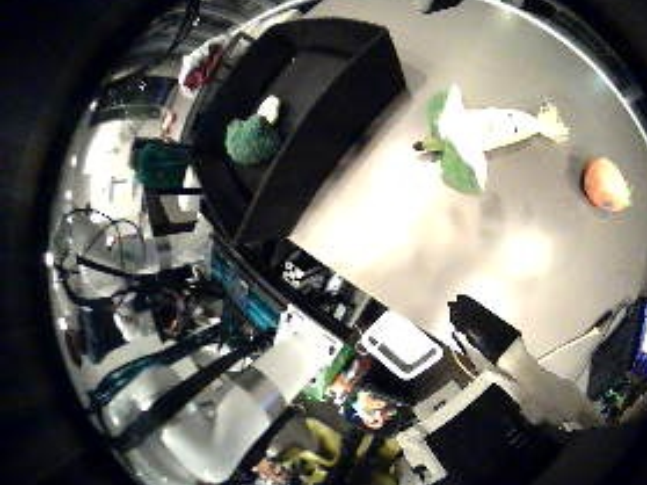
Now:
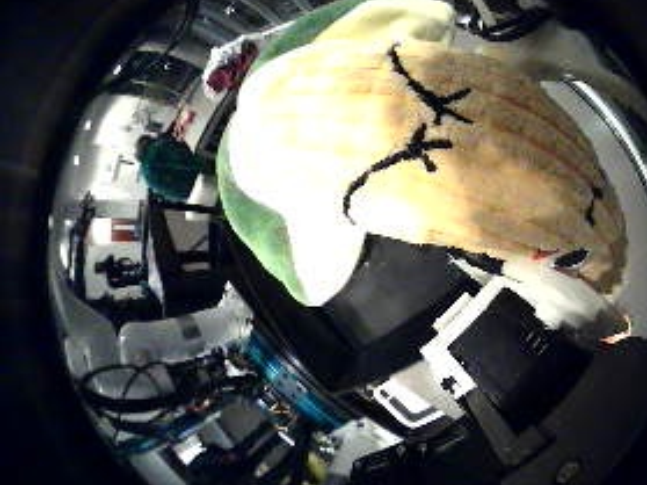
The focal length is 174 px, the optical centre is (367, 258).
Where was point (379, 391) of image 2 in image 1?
[366, 337]
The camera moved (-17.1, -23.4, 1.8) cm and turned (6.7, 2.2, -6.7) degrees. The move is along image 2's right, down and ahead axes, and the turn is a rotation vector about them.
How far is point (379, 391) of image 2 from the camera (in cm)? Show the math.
Same point in image 1: (366, 337)
Lens distortion: too large to triangulate
Depth by eye ~ 89.5 cm
